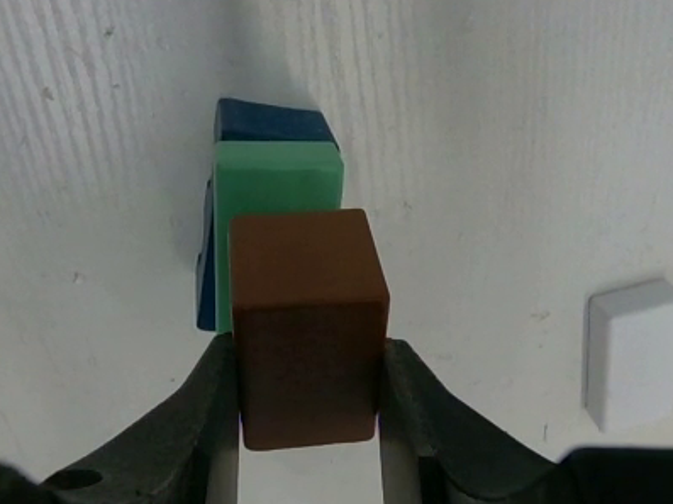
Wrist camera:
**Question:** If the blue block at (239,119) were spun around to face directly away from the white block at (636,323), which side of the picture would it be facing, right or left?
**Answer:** left

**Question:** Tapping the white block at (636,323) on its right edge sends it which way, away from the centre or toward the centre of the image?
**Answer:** toward the centre

